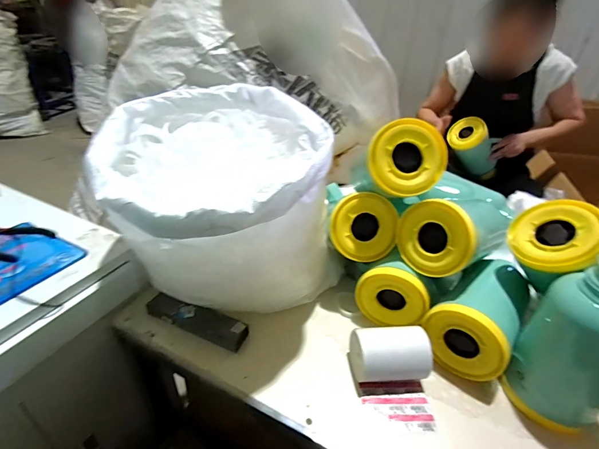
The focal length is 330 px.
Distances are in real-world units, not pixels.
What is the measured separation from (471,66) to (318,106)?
0.710 m

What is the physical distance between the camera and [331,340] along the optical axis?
0.612 m

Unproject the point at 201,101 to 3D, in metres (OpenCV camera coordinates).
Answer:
(-0.186, -0.233, 0.617)

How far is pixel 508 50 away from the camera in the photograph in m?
1.027

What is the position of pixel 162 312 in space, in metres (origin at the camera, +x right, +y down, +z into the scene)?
(-0.256, 0.165, 0.613)

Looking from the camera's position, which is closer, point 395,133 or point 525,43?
point 395,133

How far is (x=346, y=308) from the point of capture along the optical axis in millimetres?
655

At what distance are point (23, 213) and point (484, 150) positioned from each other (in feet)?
4.393

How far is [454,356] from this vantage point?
1.800 ft

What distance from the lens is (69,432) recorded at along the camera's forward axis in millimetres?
607

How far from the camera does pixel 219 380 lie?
528mm

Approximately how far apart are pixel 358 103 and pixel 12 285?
2.707ft

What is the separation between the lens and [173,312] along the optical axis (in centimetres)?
60.5

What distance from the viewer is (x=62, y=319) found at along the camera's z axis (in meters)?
0.530

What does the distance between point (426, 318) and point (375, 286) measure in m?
0.102

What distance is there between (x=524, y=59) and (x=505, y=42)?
8.1cm

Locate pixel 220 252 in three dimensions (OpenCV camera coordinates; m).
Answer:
(-0.109, 0.039, 0.452)

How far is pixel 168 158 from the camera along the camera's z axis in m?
0.530

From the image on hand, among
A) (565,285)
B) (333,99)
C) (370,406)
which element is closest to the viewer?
(565,285)

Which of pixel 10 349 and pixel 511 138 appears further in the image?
pixel 511 138

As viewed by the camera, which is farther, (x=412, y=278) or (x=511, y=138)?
(x=511, y=138)

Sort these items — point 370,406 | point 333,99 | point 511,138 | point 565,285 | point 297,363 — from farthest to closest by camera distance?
point 511,138
point 333,99
point 297,363
point 370,406
point 565,285

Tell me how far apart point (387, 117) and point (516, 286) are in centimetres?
61.3
